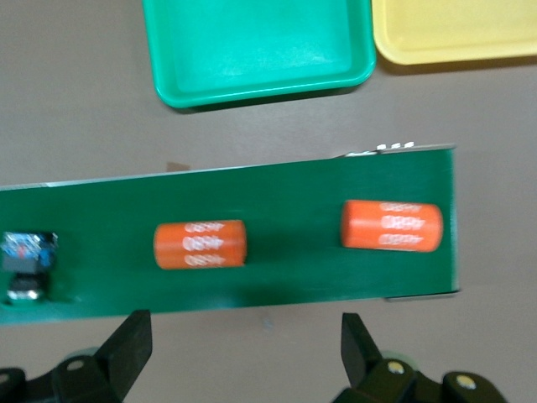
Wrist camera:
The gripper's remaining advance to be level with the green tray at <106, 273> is 0.179 m.
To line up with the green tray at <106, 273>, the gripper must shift left.
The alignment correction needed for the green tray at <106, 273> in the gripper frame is 0.162 m to the left and 0.036 m down.
